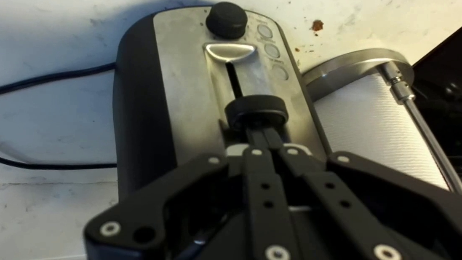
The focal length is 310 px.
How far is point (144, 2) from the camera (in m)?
0.241
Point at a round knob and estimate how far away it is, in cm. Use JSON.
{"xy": [226, 20], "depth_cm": 20.9}
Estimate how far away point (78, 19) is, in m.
0.243
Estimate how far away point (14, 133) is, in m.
0.354
